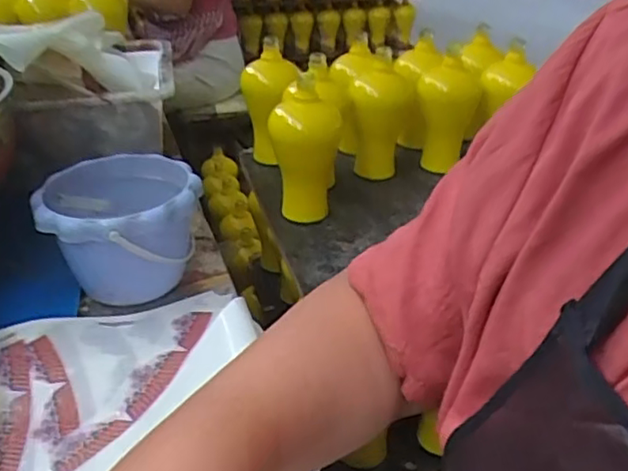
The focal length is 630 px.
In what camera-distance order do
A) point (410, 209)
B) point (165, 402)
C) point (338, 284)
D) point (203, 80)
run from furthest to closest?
point (203, 80)
point (410, 209)
point (165, 402)
point (338, 284)

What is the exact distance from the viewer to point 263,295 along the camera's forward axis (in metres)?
1.29

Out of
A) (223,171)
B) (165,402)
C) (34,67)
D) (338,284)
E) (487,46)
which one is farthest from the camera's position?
(223,171)

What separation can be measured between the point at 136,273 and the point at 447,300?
37.5cm

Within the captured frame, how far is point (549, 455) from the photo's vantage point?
0.24 m

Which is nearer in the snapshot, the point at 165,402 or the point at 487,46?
the point at 165,402

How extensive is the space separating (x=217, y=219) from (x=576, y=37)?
1.49m

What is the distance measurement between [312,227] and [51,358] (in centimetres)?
46.4

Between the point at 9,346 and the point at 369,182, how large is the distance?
27.28 inches

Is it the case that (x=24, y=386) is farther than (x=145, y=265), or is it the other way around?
(x=145, y=265)

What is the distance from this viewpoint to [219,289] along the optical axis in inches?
26.24

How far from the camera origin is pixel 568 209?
0.25 meters

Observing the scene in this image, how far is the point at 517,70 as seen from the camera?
1.09 metres

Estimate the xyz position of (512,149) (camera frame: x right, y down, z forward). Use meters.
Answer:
(0.085, -0.037, 0.270)

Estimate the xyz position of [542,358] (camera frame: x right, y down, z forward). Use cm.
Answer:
(9.4, 5.1, 25.9)

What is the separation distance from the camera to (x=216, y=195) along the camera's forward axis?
1.89m

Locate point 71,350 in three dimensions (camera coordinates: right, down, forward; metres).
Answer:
(-0.216, 0.103, 0.561)

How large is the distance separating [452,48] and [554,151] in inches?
31.44

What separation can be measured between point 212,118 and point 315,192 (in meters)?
1.71

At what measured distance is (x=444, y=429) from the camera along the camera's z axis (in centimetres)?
34.2

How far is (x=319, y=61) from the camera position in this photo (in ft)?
3.19

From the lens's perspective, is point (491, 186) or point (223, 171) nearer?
point (491, 186)

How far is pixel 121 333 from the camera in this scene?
0.59m
